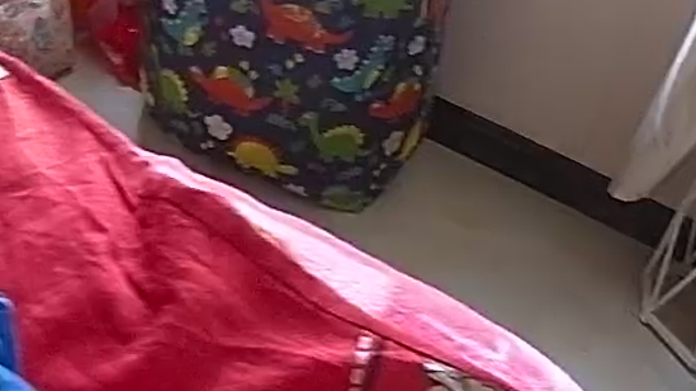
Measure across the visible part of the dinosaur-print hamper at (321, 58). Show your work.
Physical size ≈ 49.9 cm
Endpoints: (144, 52), (436, 63)
Apparent size = √((436 - 144)² + (63 - 52)²) = 292 px
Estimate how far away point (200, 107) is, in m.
1.270
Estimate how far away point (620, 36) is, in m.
1.371
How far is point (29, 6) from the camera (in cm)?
129.7
